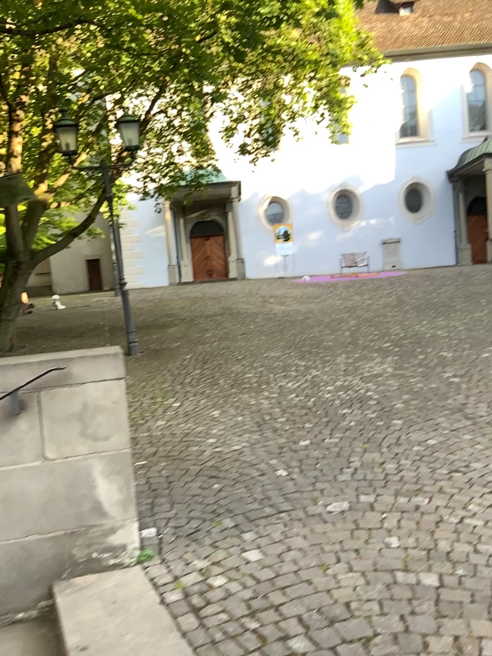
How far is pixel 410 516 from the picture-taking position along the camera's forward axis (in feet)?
8.83

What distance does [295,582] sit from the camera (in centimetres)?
222

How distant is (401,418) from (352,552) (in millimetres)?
2023

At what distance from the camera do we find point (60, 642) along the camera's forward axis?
6.91 feet

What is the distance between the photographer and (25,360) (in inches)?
97.5

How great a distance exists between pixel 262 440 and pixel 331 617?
2.10 m

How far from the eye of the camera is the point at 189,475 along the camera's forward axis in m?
3.51

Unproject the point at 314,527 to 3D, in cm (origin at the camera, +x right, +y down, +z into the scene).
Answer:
(31, 91, 267)

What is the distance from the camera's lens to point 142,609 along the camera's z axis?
83.3 inches

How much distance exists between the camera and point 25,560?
242 cm

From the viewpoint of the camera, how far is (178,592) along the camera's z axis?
2206mm

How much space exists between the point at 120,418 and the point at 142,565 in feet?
2.03

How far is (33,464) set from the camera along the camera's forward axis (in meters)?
2.43

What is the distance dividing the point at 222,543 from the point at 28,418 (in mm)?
1003

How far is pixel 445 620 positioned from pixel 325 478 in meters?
1.37

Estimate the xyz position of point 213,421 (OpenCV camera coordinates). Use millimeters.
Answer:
(-259, 746, 4655)

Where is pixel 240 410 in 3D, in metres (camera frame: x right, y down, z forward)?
(-0.04, 0.69, 4.91)

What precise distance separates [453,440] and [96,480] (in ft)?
7.52
